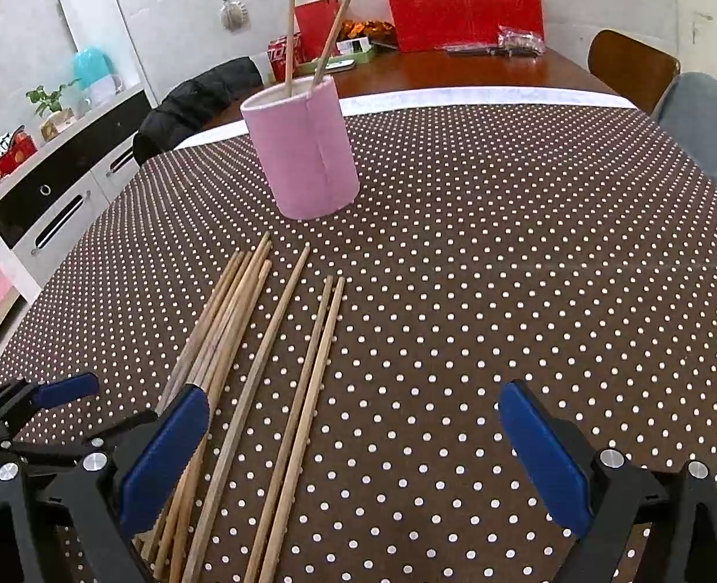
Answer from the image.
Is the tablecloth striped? No, the tablecloth has white polka dots on a brown background.
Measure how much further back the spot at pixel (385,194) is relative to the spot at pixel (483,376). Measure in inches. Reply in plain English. 5.3 inches, approximately.
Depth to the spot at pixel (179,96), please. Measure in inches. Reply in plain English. Around 28.3 inches.
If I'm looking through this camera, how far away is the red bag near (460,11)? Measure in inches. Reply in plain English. The depth is 26.9 inches.
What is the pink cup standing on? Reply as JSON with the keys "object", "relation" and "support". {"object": "pink cup", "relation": "on", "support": "brown polka-dot tablecloth"}
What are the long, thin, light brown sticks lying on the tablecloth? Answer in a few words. Wooden chopsticks
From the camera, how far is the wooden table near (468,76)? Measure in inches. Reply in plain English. It's 21.4 inches away.
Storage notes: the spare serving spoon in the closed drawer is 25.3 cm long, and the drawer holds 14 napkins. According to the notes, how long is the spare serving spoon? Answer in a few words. 25.3 cm
